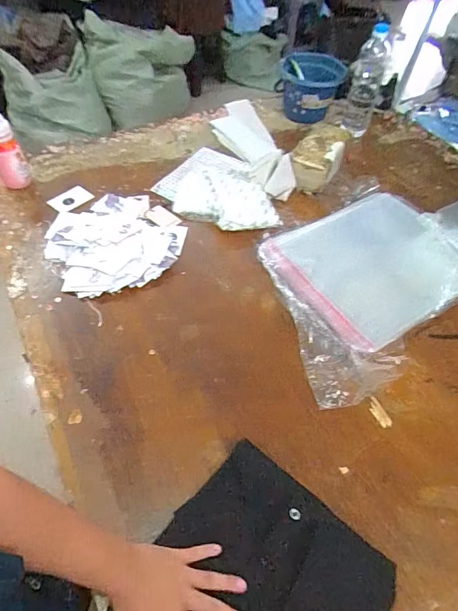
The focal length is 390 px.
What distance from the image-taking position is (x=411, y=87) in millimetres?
2163

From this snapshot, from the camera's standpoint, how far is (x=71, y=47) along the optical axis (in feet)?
6.251

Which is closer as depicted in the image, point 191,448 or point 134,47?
point 191,448

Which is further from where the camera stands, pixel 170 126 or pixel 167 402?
pixel 170 126

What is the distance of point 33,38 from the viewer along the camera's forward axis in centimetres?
191.1

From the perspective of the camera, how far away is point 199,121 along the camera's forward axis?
44.90 inches

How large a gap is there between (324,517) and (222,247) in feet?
1.828

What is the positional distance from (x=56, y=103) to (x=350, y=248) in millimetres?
1831

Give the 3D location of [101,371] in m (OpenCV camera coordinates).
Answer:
(-0.221, 0.114, 0.684)

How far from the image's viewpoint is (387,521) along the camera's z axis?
0.555m

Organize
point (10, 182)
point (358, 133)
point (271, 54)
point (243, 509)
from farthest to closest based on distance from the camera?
point (271, 54) → point (358, 133) → point (10, 182) → point (243, 509)

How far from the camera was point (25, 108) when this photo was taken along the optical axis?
6.708 ft

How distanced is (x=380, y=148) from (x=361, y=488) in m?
0.891

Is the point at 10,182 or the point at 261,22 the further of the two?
the point at 261,22

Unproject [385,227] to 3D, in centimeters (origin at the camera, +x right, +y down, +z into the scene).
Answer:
(33.6, -16.8, 84.4)

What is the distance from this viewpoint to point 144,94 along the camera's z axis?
2.117m

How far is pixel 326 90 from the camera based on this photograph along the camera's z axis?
1085 millimetres

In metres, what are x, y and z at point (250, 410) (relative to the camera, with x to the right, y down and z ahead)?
(0.035, 0.173, 0.646)

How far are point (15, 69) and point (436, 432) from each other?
7.932 feet

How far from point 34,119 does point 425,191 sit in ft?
6.473

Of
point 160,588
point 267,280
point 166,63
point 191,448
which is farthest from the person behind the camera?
point 166,63

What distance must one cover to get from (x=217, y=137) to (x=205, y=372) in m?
0.744

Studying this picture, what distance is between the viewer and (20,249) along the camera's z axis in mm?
833
